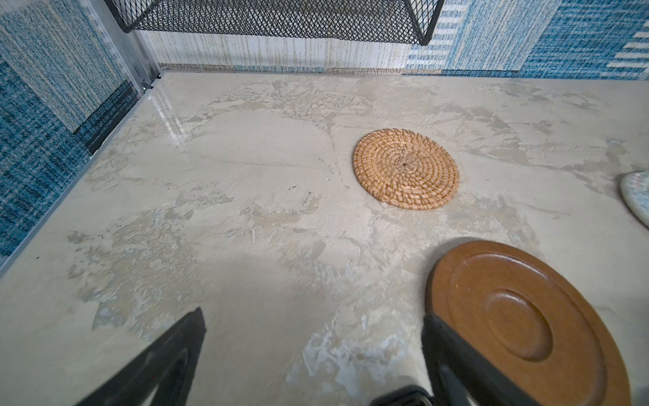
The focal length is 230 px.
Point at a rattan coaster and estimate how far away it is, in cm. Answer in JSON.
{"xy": [406, 171], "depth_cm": 23.2}
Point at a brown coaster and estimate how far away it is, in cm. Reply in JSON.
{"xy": [503, 299], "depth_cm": 15.9}
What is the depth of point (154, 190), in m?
0.220
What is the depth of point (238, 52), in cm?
37.3
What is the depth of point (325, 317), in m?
0.156
